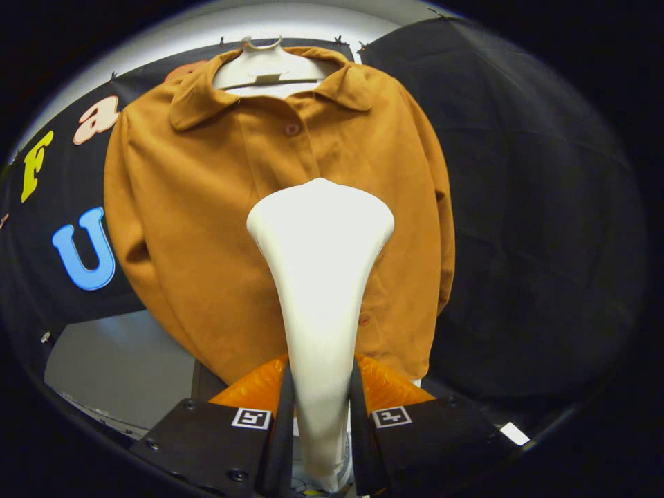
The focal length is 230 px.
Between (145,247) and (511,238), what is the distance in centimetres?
77.9

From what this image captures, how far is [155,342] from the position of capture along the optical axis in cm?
24.4

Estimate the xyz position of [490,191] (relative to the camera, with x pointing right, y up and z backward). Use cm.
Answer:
(47.2, 20.2, -53.4)

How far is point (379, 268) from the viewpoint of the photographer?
27.0 cm

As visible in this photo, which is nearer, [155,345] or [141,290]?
[141,290]

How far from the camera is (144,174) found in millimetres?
163

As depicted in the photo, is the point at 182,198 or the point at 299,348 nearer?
the point at 299,348

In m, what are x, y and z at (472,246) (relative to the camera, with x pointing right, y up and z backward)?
(0.445, 0.014, -0.621)

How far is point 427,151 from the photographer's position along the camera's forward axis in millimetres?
273

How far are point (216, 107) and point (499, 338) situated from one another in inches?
35.93

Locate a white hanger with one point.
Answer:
(265, 66)

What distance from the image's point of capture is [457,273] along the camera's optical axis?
0.689 m

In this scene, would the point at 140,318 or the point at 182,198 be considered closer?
the point at 182,198

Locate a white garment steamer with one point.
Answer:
(321,277)

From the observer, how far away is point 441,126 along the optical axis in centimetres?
61.9

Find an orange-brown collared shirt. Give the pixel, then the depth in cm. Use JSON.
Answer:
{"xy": [207, 207], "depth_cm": 19.7}

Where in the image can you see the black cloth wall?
[532, 207]

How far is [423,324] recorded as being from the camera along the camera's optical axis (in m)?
0.321

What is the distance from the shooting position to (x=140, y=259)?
183 mm

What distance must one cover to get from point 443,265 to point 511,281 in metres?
0.389

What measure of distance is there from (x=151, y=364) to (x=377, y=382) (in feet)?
1.050
